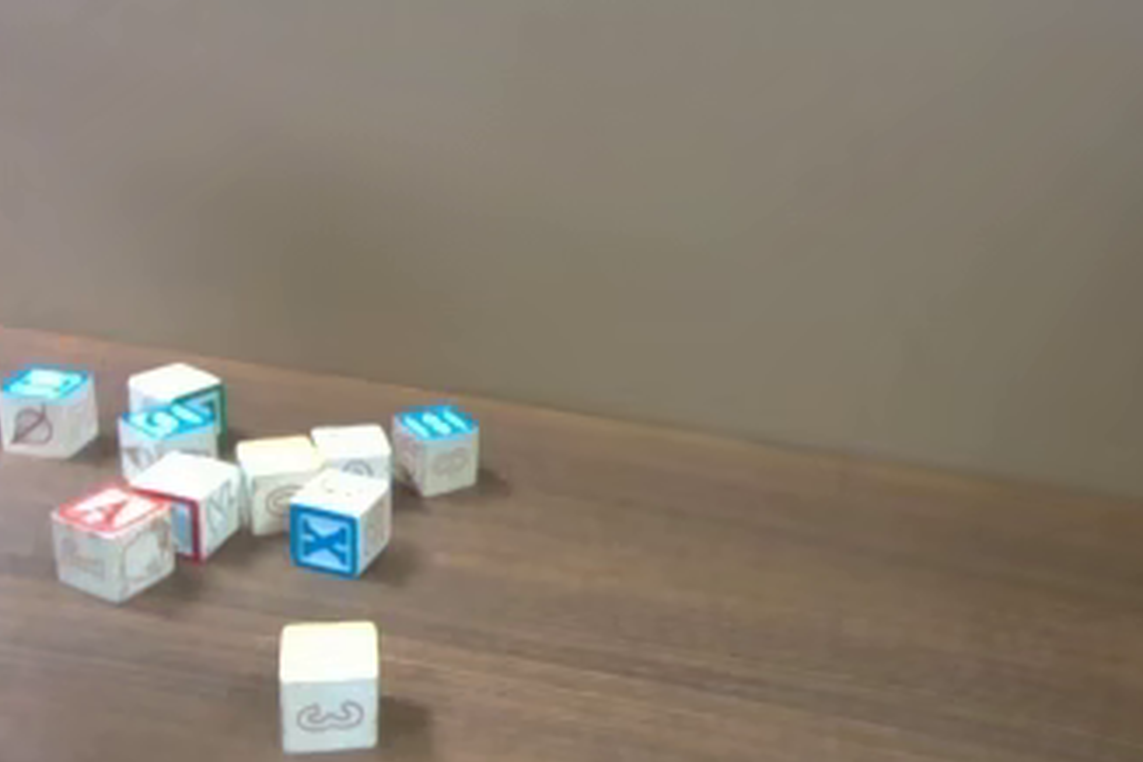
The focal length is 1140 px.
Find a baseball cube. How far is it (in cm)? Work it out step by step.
Pixel: (50, 424)
Edges: (47, 368), (47, 456)
Size in the image = 456 - 368 = 88 px
Physical size: about 4.0 cm
Distance from the camera = focal length * physical size / size in the image = 1140 * 4.0 / 88 = 51.8 cm
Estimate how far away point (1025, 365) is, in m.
0.618
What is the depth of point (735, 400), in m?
0.638
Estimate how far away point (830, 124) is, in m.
0.572
